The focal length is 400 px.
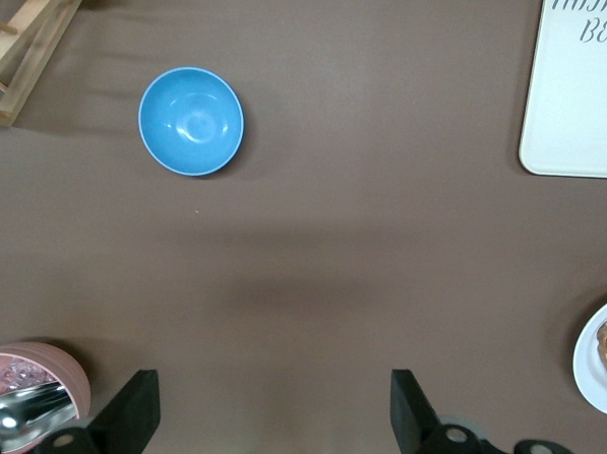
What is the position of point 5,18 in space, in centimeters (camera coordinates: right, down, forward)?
(-39.7, -27.8, 52.2)

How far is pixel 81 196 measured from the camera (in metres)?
0.57

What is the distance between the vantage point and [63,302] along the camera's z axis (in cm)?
60.2

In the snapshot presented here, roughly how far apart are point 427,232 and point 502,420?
354 mm

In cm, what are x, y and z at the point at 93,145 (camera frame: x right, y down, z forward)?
(-29.9, -11.6, 55.5)

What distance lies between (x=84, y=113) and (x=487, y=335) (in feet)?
2.24

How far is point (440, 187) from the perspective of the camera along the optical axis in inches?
22.35

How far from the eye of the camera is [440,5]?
51.9 cm

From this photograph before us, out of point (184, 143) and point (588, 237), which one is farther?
point (588, 237)

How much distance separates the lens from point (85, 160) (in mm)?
559

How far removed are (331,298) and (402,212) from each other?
0.17m

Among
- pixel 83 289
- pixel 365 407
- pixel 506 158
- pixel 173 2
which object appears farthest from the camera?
pixel 365 407

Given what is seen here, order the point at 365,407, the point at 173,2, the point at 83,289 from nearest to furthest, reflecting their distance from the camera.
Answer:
the point at 173,2, the point at 83,289, the point at 365,407

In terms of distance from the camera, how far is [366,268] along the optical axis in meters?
0.59

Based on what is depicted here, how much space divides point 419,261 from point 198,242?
33.0 centimetres

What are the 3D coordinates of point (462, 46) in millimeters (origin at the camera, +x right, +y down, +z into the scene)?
(213, -244, 529)

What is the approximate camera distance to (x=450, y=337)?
2.019ft

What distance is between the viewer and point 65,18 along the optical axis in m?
0.51

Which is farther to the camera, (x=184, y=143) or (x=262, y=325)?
(x=262, y=325)

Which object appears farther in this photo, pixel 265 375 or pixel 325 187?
pixel 265 375

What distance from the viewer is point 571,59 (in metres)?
0.53

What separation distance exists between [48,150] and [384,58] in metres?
0.49

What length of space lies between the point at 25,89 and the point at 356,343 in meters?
0.60
